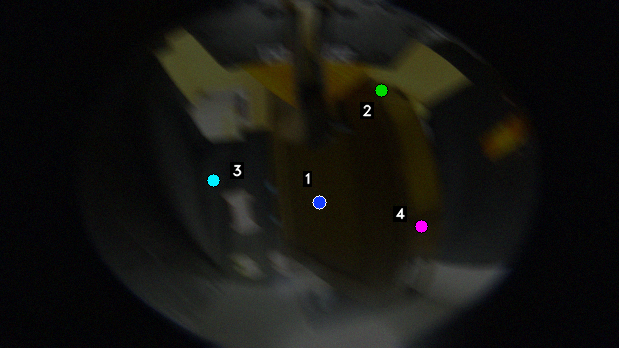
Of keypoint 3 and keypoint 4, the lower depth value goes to keypoint 4.
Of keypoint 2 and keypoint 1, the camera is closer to keypoint 1.
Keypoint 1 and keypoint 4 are 40.8 centimeters apart.
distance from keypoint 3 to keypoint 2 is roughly 113.5 centimeters
